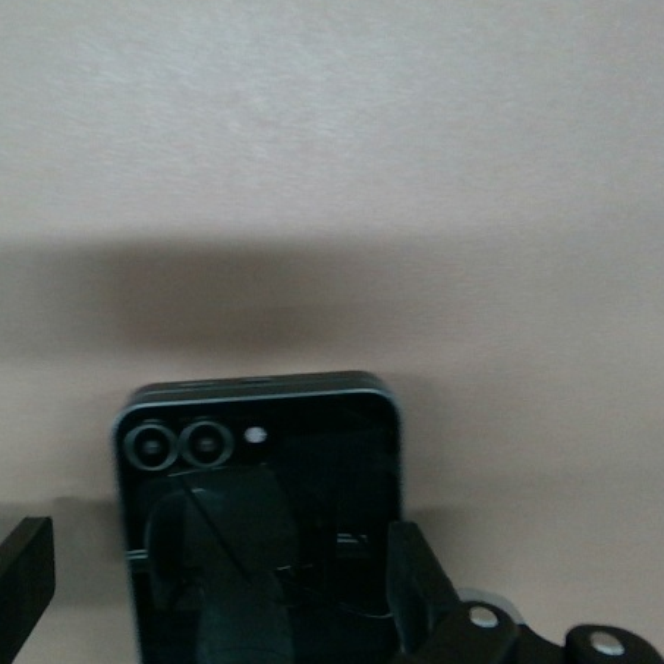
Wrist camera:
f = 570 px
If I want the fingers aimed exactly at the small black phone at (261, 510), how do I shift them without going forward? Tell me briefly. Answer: 11 millimeters to the right and 17 millimeters up.
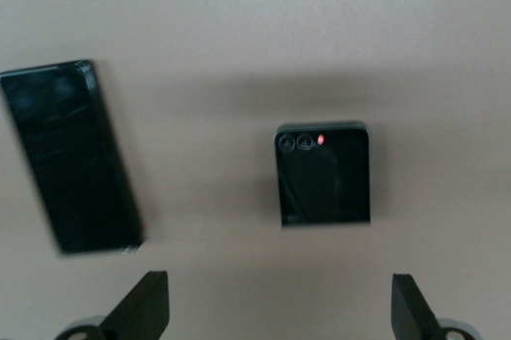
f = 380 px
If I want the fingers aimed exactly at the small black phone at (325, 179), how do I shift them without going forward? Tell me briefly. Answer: 25 millimeters to the right and 20 millimeters up.
